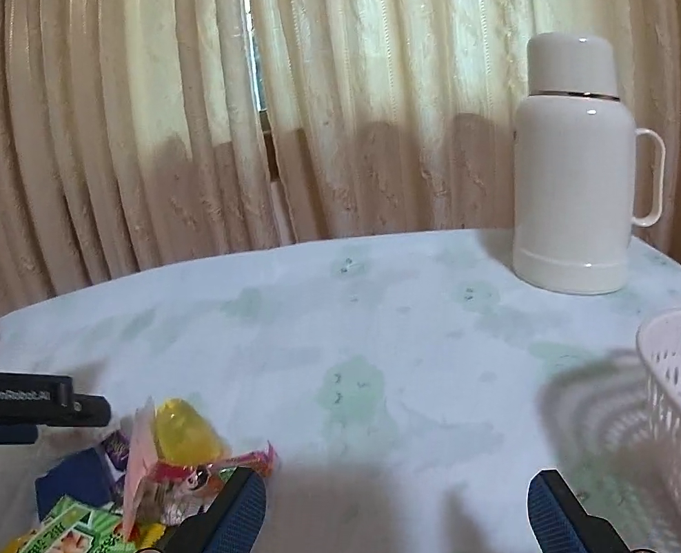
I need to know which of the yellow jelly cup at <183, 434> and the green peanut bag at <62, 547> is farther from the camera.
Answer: the yellow jelly cup
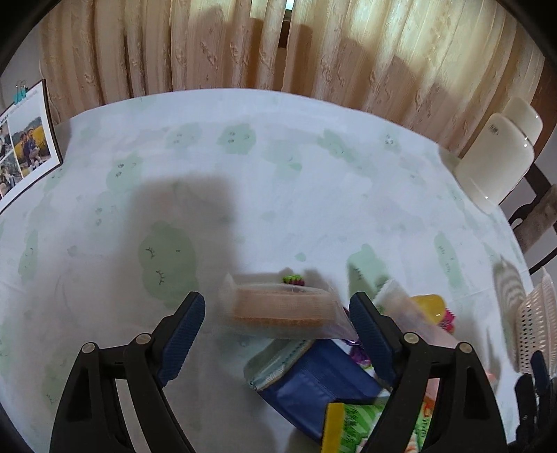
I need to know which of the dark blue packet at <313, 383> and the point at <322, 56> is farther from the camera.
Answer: the point at <322, 56>
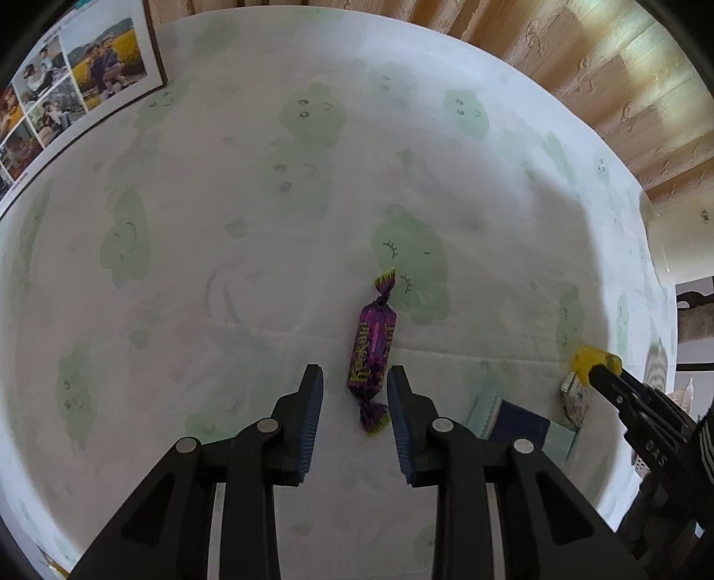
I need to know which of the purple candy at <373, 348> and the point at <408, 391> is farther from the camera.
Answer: the purple candy at <373, 348>
